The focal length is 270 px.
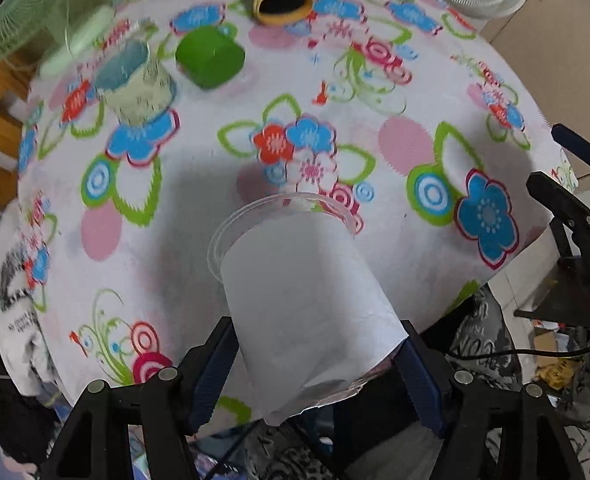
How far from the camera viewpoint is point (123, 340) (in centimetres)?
18.7

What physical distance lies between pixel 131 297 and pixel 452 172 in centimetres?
30.5

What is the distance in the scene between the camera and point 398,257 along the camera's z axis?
0.652ft

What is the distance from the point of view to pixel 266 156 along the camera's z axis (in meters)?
0.209

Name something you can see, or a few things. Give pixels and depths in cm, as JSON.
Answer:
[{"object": "cup", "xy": [306, 296], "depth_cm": 9.0}, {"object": "flowered worktop", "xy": [206, 191], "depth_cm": 20.5}]

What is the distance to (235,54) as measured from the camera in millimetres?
192

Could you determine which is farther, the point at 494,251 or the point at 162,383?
the point at 494,251

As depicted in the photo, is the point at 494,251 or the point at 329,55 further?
the point at 329,55

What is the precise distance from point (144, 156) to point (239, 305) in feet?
0.610

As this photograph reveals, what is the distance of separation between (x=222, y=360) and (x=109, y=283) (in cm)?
16.8

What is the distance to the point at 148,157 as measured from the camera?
209mm

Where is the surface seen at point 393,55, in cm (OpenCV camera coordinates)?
(10.4, -20.5, 22.8)

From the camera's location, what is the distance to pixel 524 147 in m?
0.217

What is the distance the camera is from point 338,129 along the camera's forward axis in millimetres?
213

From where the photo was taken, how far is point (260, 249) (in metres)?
0.108

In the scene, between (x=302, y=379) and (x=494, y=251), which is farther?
(x=494, y=251)

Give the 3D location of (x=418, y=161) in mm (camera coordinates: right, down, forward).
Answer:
(107, -70, 210)

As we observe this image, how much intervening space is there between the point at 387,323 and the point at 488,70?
371mm
